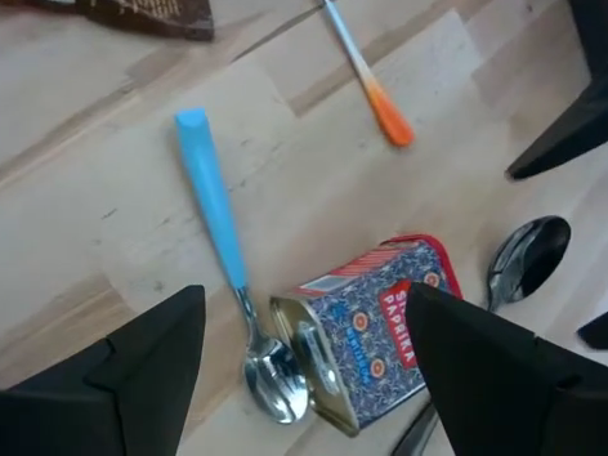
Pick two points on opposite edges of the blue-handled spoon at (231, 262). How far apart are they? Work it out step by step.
Physical span ≈ 15.5 cm
Opposite edges: (176, 115), (291, 422)
Span in pixels = √((291 - 176)² + (422 - 115)²) = 328 px
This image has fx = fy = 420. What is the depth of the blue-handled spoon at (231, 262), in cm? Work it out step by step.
Depth = focal length · physical span / span in pixels = 420 · 15.5 / 328 = 19.8 cm
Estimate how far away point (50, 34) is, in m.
0.183
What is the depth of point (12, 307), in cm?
17.0
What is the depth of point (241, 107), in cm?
21.7
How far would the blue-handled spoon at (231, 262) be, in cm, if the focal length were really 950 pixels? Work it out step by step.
Depth = focal length · physical span / span in pixels = 950 · 15.5 / 328 = 44.9 cm
